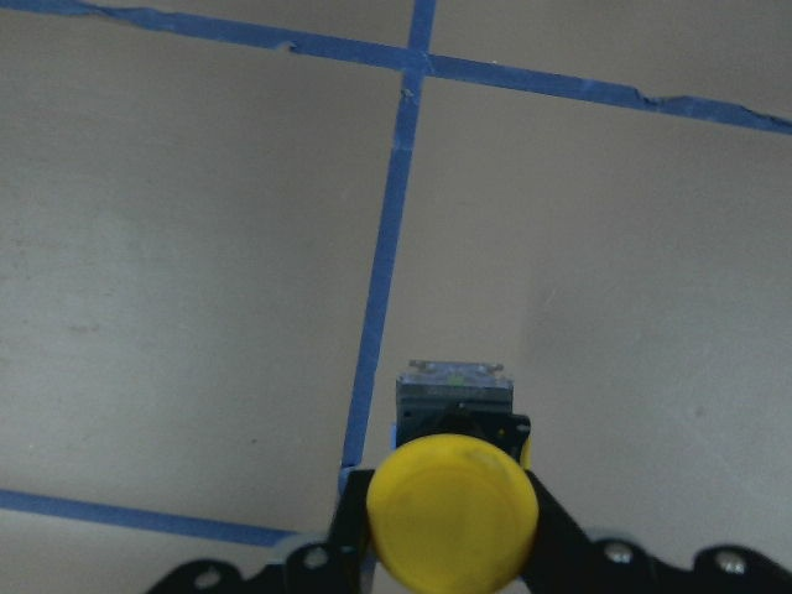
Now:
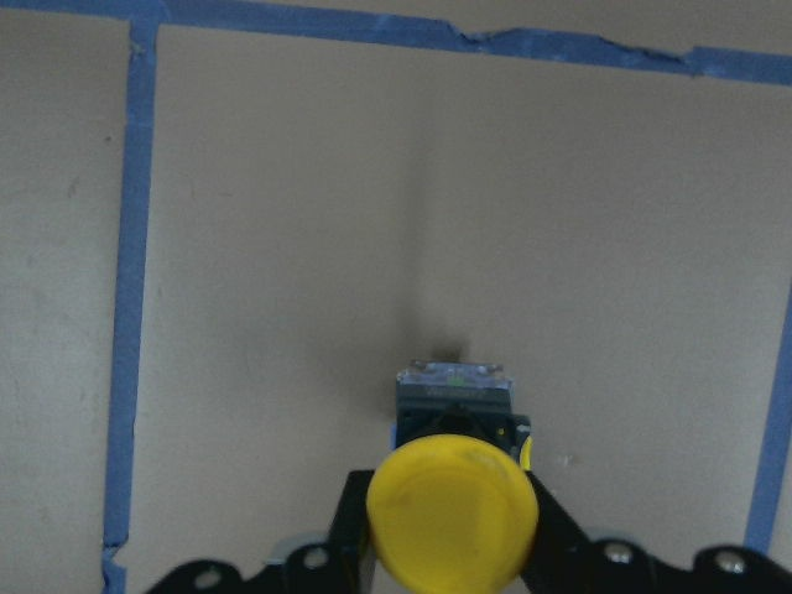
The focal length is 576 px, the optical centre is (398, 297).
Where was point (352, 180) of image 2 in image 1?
[555, 198]
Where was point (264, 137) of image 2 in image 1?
[494, 163]
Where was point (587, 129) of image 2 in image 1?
[727, 171]
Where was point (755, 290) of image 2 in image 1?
out of view
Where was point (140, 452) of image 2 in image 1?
[377, 393]
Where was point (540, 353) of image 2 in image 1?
[681, 332]
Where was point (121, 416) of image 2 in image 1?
[365, 365]
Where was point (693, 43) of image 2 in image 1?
out of view
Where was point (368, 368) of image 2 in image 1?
[554, 337]
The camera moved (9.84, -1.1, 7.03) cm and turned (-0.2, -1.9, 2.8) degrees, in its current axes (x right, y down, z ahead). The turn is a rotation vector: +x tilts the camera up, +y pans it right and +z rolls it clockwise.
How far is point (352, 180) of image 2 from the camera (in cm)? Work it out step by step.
In image 1: (555, 198)
Lens distortion: small
With the camera's turn undone = (555, 198) rotated by (0.2, 1.9, -2.8) degrees = (571, 187)
Disparity in x = 571 - 352 = 219 px
Pixels from centre = 571 - 398 = 173 px
Depth = (focal length · move right - pixels from centre · move ahead) / disparity = (576 · 9.84 - 173 · 7.03) / 219 = (5667.84 - 1216.19) / 219 = 4451.65 / 219 = 20.3 cm
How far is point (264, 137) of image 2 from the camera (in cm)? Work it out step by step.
In image 1: (494, 163)
Lens distortion: small
With the camera's turn undone = (494, 163) rotated by (0.2, 1.9, -2.8) degrees = (507, 155)
Disparity in x = 507 - 264 = 243 px
Pixels from centre = 507 - 398 = 109 px
Depth = (focal length · move right - pixels from centre · move ahead) / disparity = (576 · 9.84 - 109 · 7.03) / 243 = (5667.84 - 766.27) / 243 = 4901.57 / 243 = 20.2 cm
